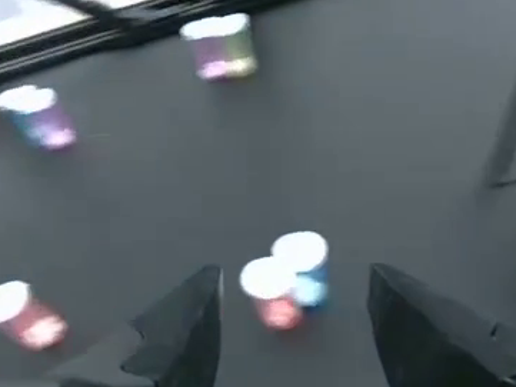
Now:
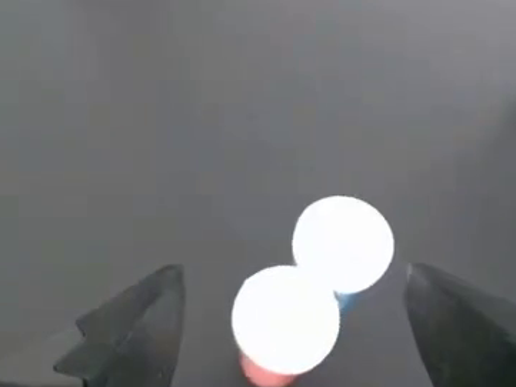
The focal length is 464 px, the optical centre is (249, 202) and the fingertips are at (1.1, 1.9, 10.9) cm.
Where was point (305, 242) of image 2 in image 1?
[278, 248]
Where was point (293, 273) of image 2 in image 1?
[274, 261]
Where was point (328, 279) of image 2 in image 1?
[291, 265]
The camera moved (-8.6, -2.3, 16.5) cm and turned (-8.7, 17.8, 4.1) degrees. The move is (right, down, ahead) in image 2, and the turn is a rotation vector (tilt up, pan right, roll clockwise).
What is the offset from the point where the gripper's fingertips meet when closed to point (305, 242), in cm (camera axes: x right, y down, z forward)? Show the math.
In image 1: (278, 248)
Lens distortion: small
Corrected for the turn = (278, 248) rotated by (8.7, -17.8, -4.1) degrees = (132, 180)
Parallax in x = 132 - 305 = -173 px
Pixels from centre = 132 - 249 = -117 px
Depth = (focal length × move right - pixels from centre × move ahead) / parallax = (464 × (-8.6) - (-117) × 16.5) / (-173) = (-3990.4 - (-1930.5)) / (-173) = -2059.9 / (-173) = 11.9 cm
Right of the camera = (x - centre x) × depth / focal length = (305 - 249) × 11.9 / 464 = 1.4 cm
Down from the camera = (y - centre y) × depth / focal length = (242 - 202) × 11.9 / 464 = 1.0 cm
Offset = (right, down, depth) - fingertips = (1.4, 1.0, 11.9) - (1.1, 1.9, 10.9) = (0.3, -0.9, 1.0) cm
Is that point where the fingertips would close? maybe
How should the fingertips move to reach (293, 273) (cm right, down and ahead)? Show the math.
In image 1: (274, 261)
Lens distortion: small
Corrected for the turn = (274, 261) rotated by (8.7, -17.8, -4.1) degrees = (129, 194)
Parallax in x = 129 - 293 = -164 px
Pixels from centre = 129 - 249 = -120 px
Depth = (focal length × move right - pixels from centre × move ahead) / parallax = (464 × (-8.6) - (-120) × 16.5) / (-164) = (-3990.4 - (-1980)) / (-164) = -2010.4 / (-164) = 12.3 cm
Right of the camera = (x - centre x) × depth / focal length = (293 - 249) × 12.3 / 464 = 1.2 cm
Down from the camera = (y - centre y) × depth / focal length = (273 - 202) × 12.3 / 464 = 1.9 cm
Offset = (right, down, depth) - fingertips = (1.2, 1.9, 12.3) - (1.1, 1.9, 10.9) = (0.1, 0.0, 1.4) cm
Is that point where the fingertips would close? maybe
